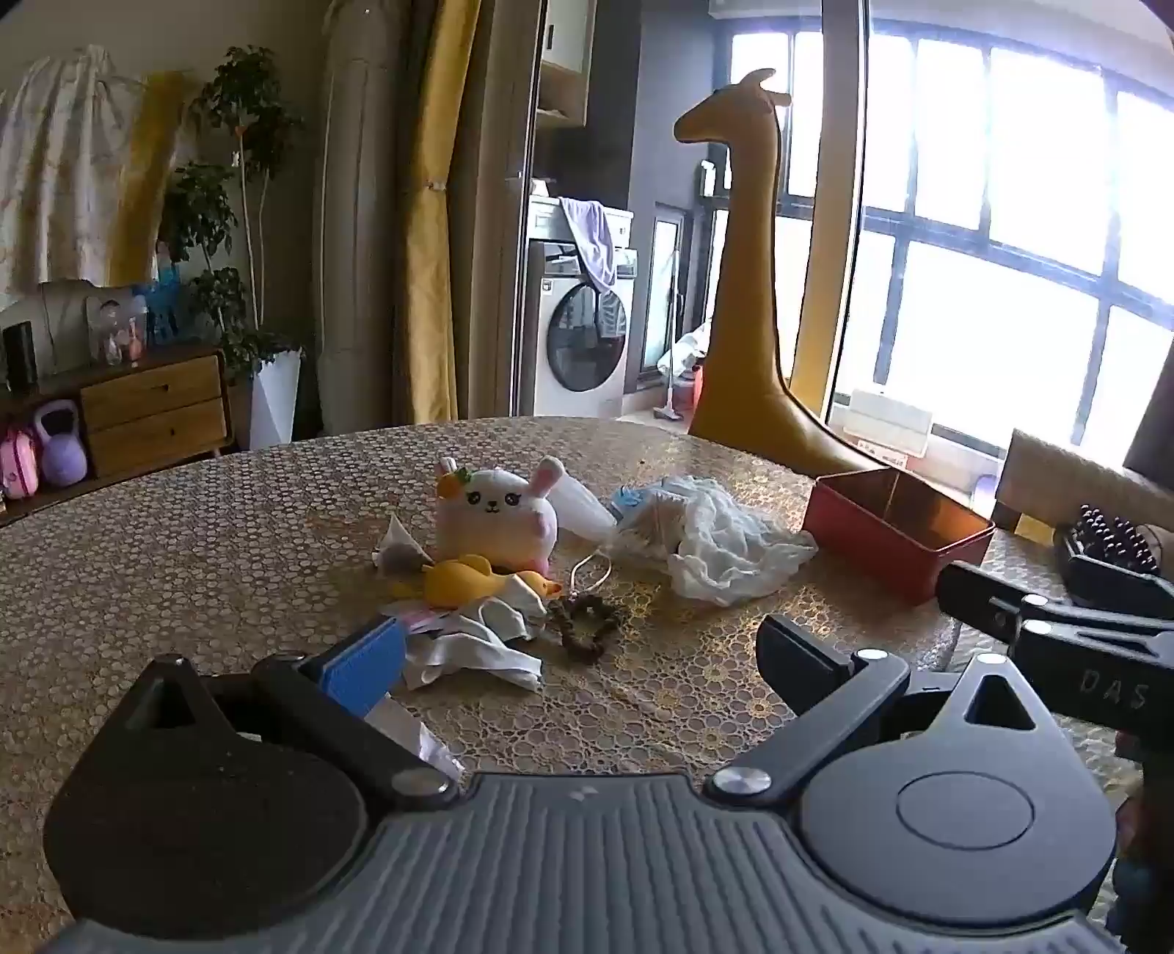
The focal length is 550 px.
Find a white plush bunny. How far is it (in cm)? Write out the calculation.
Location: (495, 514)
Endpoints: (437, 502), (555, 516)
Apparent size = sqrt((555 - 437)^2 + (516 - 502)^2) = 119 px
Actual size: about 10.5 cm
Depth = focal length * actual size / apparent size = 550 * 10.5 / 119 = 48.5 cm
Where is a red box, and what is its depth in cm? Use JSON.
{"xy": [894, 541], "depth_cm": 48.8}
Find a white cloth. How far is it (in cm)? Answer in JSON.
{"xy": [585, 216], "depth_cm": 203.9}
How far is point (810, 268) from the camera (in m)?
1.137
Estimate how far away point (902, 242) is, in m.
2.141
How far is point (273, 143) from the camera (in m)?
1.366
